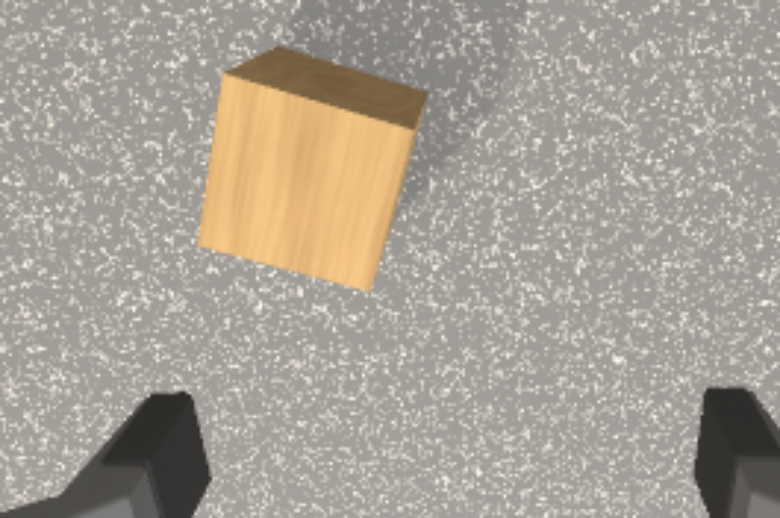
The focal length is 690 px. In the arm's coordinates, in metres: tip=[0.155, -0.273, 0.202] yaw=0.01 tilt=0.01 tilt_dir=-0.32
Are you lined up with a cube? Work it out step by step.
Cube: at (307, 166)
Where the gripper would land: (467, 198)
Error right in the image ≈ -0.044 m
Error up in the image ≈ 0.029 m
Image right, in the arm's axes = (cos(yaw), sin(yaw)) = (cos(0.01), sin(0.01)) = (1.000, 0.010)
Image up, in the arm's axes = (-sin(yaw), cos(yaw)) = (-0.010, 1.000)
Move = error right × image right + error up × image up = -0.044 × (1.000, 0.010) + 0.029 × (-0.010, 1.000) = (-0.044, 0.029) m
Goal = tip + move = (0.155, -0.273) + (-0.044, 0.029) = (0.111, -0.244) m
Distance to move = √((-0.044)² + 0.029²) = 0.053 m
Lined up (within 0.02 m)? 0.053 ≥ 0.02, so no
